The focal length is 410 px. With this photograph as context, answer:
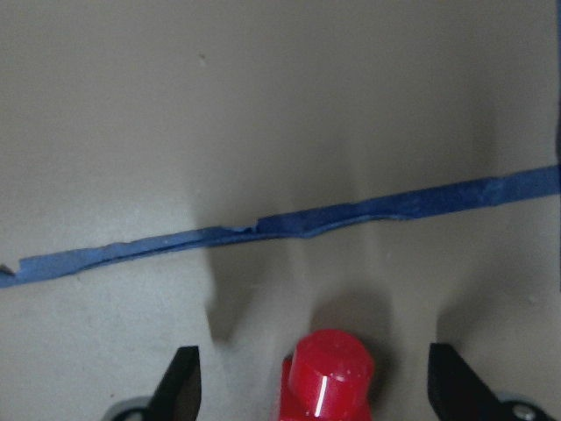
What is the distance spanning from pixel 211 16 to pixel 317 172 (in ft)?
0.189

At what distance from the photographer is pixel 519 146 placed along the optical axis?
129 millimetres

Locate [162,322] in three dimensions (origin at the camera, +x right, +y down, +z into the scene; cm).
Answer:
(-4.6, 4.3, 15.2)

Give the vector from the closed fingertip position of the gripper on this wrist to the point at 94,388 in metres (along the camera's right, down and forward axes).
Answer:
(-0.088, 0.013, 0.002)

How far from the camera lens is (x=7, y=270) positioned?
0.148 meters

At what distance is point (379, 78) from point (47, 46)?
0.340 feet

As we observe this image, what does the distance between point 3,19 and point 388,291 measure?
153 mm

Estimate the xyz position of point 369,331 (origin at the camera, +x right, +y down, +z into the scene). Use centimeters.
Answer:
(3.1, 4.6, 15.0)

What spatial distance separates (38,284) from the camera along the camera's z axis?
149 millimetres

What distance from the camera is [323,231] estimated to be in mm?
139

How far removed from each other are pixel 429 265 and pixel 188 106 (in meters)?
0.098

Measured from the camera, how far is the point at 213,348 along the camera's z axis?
0.506 ft

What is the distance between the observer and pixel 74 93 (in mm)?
129

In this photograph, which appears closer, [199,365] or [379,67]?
[379,67]

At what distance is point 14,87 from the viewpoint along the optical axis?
129 millimetres

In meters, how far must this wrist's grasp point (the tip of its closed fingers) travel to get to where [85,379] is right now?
0.091

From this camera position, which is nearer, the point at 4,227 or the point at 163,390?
the point at 163,390

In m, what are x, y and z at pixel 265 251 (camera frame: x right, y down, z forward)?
(-0.007, 0.015, 0.142)

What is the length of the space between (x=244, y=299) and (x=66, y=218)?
69 millimetres

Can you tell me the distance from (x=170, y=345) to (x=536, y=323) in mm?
135

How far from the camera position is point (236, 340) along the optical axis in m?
0.153

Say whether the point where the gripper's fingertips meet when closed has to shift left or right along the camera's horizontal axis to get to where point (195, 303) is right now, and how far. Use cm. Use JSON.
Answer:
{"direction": "left", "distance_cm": 4.4}

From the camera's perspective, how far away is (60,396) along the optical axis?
16.3cm
